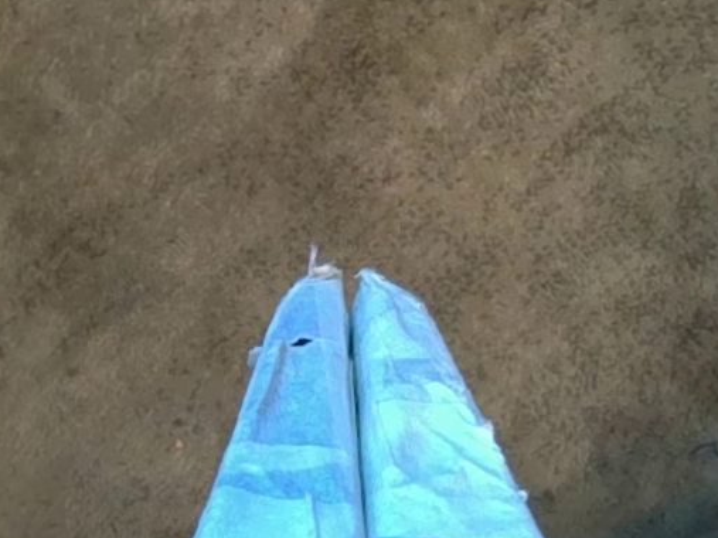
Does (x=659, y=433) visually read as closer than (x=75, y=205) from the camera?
No

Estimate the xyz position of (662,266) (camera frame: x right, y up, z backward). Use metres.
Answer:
(0.163, 0.000, -0.523)

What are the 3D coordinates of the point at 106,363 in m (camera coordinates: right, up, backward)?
(-0.143, -0.053, -0.504)

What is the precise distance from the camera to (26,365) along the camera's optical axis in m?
0.500

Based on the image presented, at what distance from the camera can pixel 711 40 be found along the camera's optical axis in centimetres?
50.9

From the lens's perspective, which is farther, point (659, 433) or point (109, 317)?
point (659, 433)

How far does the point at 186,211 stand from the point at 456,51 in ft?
0.544

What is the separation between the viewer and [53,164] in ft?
1.600

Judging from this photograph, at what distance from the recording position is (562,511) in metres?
0.537

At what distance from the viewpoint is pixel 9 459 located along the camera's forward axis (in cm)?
50.6

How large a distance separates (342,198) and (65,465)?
21.9cm

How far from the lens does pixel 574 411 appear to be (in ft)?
1.738

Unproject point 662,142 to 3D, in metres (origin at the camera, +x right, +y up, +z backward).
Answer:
(0.158, 0.066, -0.514)

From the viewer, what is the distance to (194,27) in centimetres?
48.6

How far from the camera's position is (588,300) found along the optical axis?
20.55 inches

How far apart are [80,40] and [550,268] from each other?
0.281 metres

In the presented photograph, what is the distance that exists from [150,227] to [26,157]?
0.077 meters

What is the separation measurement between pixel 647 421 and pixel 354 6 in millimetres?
281

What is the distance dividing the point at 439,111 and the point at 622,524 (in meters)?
0.260

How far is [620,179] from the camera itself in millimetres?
514
